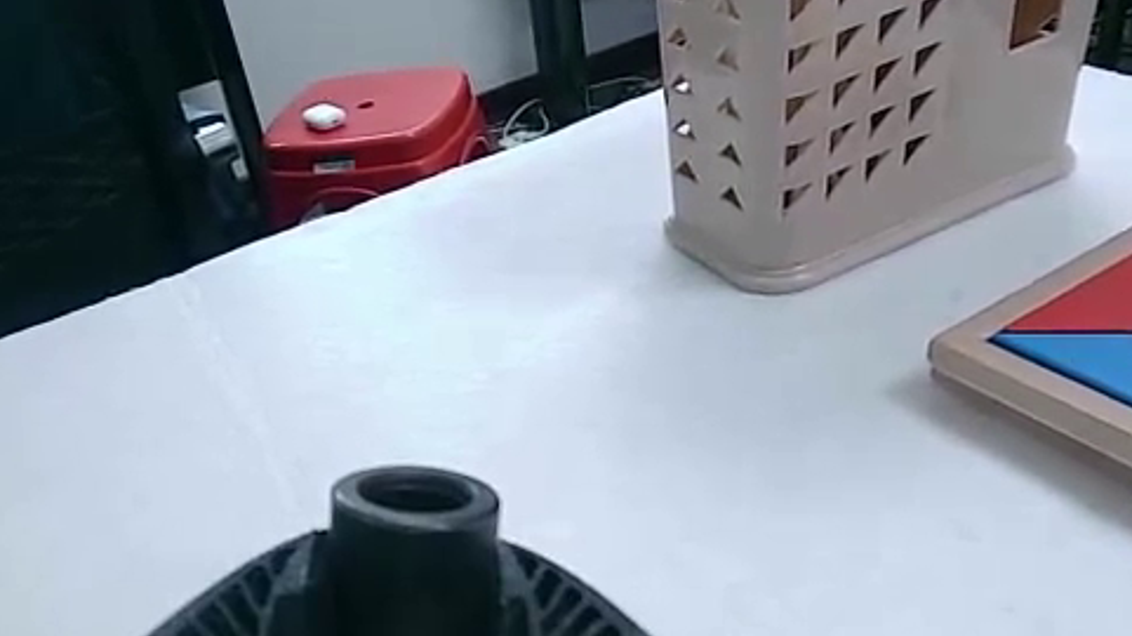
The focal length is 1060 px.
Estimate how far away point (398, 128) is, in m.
1.157
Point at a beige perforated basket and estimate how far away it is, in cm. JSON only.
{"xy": [855, 27], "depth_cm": 28.5}
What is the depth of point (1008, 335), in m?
0.270
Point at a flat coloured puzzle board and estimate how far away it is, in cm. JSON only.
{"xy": [1090, 340], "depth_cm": 26.1}
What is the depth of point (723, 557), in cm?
25.3
